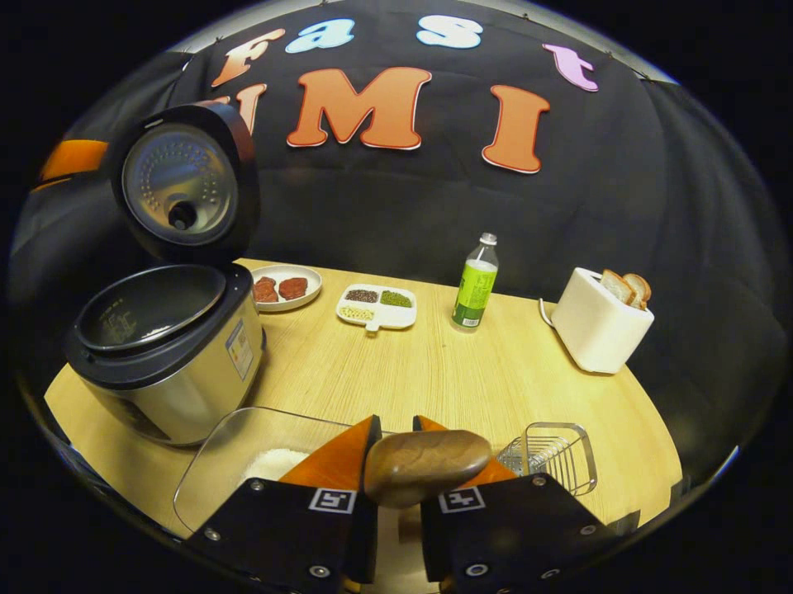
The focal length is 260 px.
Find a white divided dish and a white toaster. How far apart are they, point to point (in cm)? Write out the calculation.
White divided dish: pixel (376, 306), depth ≈ 55.0 cm
White toaster: pixel (595, 323), depth ≈ 37.4 cm
Difference across the image ≈ 40.4 cm
Depth difference = 55.0 - 37.4 = 17.6 cm
Straight-line distance = √(difference across the image² + depth difference²) = √(40.4² + 17.6²) = 44.1 cm
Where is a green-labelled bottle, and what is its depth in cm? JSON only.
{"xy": [475, 283], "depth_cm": 45.7}
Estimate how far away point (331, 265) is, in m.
0.75
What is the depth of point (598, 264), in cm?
63.0
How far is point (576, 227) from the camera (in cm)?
59.1
